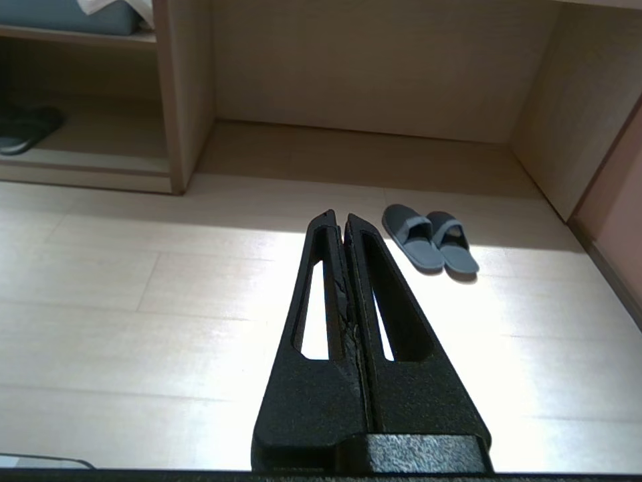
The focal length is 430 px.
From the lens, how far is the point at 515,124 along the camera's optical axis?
1689 mm

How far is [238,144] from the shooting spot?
5.015ft

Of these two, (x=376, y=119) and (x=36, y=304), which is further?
(x=376, y=119)

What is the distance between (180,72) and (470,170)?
3.347 feet

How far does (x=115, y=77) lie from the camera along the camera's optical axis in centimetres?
152.9

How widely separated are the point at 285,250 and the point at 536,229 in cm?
76.7

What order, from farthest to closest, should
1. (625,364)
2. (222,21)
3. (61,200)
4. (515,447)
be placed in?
1. (222,21)
2. (61,200)
3. (625,364)
4. (515,447)

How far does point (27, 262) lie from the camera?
3.283ft

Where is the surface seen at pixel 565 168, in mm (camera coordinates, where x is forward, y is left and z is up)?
(1372, -767, 228)

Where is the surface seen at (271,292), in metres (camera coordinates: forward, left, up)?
(1.016, 0.115, -0.120)

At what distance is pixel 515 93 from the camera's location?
5.316ft

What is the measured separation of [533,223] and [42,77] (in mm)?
1752

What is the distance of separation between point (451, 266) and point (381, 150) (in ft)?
2.070

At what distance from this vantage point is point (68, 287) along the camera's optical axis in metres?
0.957

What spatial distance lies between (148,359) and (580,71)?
144.0 centimetres

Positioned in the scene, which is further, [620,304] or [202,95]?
[202,95]

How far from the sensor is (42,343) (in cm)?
84.0

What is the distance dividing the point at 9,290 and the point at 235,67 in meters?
1.031

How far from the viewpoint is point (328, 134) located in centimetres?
165.3

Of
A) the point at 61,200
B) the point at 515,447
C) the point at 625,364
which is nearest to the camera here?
the point at 515,447

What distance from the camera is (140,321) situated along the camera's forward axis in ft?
2.976

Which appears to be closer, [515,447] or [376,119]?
[515,447]

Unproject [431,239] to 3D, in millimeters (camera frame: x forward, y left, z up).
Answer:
(1197, -304, 3)
